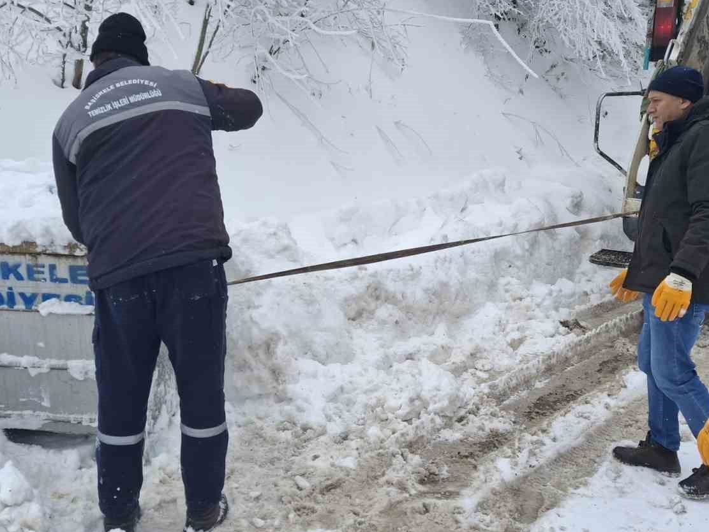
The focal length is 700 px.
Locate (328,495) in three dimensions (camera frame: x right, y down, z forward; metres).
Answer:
(-0.11, 1.00, 3.08)

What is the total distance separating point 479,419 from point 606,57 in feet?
25.4

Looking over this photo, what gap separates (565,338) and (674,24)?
9.10 ft

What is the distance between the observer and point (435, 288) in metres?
4.81

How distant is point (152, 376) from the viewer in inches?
110

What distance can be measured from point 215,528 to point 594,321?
10.3ft

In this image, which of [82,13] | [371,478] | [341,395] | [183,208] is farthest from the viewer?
[82,13]

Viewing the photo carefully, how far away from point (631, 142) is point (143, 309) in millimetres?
8975

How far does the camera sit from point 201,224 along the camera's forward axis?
8.47 ft

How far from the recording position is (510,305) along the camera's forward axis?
16.4 feet

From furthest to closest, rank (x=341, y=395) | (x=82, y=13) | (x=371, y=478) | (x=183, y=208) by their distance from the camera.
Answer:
(x=82, y=13) > (x=341, y=395) > (x=371, y=478) > (x=183, y=208)

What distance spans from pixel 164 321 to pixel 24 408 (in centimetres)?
112

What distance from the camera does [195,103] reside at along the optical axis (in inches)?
105

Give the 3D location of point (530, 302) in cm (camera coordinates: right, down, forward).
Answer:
(128, 26, 505)

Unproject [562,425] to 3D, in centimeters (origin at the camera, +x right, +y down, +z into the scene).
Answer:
(110, 84, 367)

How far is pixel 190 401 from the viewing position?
2.64 metres

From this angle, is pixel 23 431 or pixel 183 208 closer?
pixel 183 208

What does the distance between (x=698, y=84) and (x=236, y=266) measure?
8.42 ft

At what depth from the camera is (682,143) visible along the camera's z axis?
9.51 feet

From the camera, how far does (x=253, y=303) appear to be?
13.4 feet

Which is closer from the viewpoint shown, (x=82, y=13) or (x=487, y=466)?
(x=487, y=466)

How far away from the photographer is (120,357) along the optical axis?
261cm

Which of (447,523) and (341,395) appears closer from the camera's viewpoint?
(447,523)
